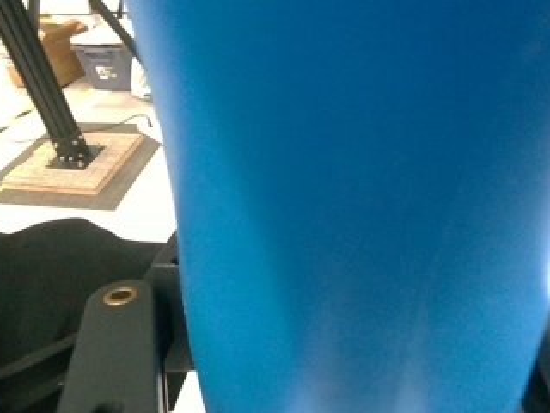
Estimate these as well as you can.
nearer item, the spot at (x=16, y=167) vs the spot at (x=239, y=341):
the spot at (x=239, y=341)
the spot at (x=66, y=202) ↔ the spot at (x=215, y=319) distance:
196 cm
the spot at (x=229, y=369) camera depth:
6 cm
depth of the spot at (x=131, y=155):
203 cm
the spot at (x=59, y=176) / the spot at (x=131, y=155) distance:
37 cm
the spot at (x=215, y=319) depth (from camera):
6 cm
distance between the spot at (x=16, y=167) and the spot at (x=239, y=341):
249 cm
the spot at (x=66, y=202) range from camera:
176 cm
